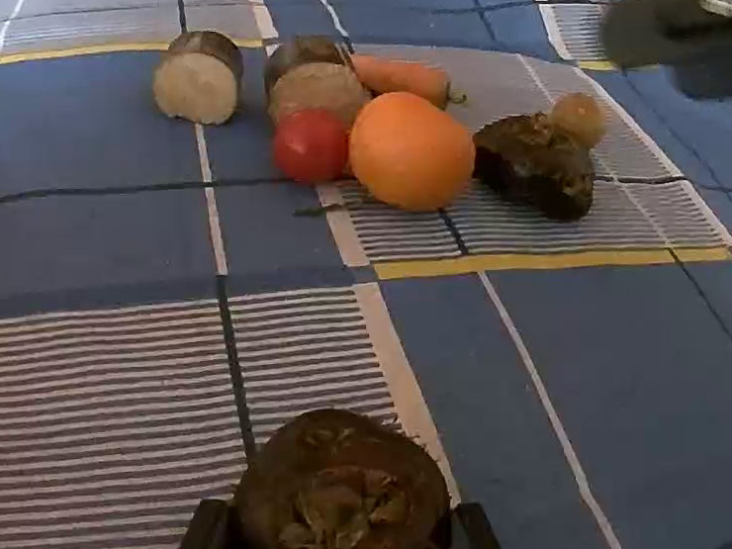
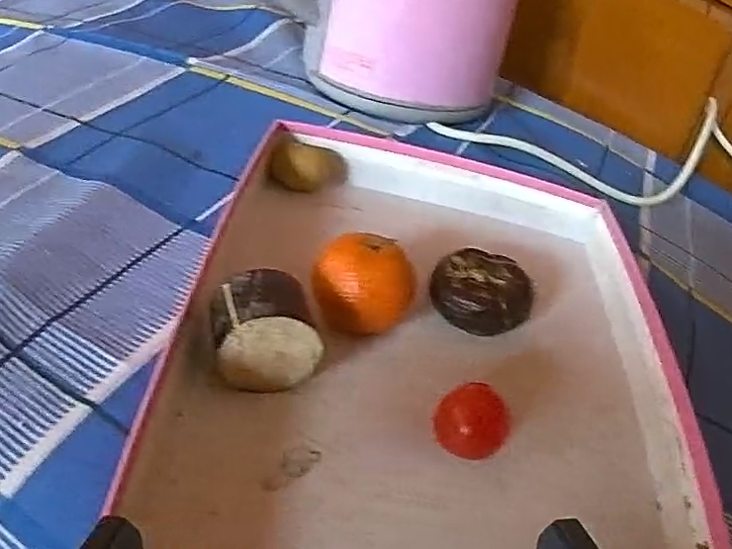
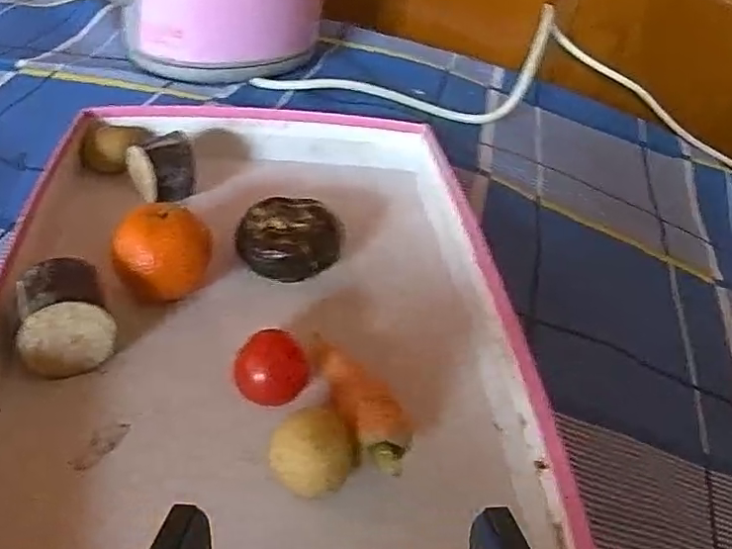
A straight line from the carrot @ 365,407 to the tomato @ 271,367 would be 0.033 metres long.
